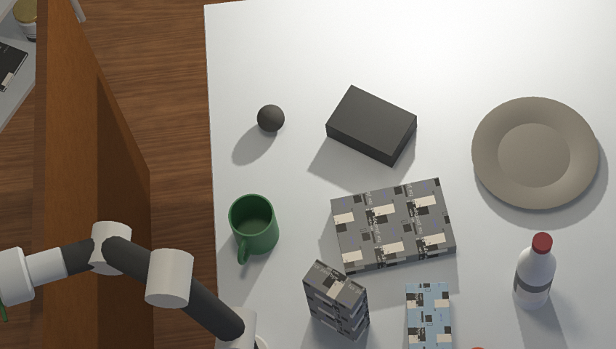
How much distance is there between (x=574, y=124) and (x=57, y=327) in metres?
0.95

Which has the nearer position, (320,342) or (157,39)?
(320,342)

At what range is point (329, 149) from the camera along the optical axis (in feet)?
7.01

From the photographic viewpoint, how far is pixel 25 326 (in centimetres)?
279.7

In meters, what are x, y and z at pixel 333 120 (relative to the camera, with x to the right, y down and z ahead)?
(0.046, -0.096, 2.110)

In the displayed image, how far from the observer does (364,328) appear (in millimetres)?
1975

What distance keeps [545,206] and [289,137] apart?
47.1 cm

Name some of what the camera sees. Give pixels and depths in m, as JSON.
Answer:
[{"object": "mug", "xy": [253, 225], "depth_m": 2.083}, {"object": "box", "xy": [371, 126], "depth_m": 2.099}]

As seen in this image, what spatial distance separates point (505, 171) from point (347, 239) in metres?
0.31

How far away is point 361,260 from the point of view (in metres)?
2.01

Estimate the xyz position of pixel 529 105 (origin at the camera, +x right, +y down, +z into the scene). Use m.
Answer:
(0.396, -0.122, 2.126)

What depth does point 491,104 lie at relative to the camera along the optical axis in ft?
7.05

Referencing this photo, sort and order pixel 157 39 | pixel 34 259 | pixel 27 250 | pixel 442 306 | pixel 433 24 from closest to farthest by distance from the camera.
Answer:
pixel 34 259 → pixel 442 306 → pixel 433 24 → pixel 27 250 → pixel 157 39

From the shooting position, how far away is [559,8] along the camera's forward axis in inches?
87.52

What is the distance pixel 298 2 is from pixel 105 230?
27.16 inches

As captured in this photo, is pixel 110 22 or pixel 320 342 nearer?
pixel 320 342

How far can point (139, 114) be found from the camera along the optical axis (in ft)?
9.89

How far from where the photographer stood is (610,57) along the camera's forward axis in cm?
217.0
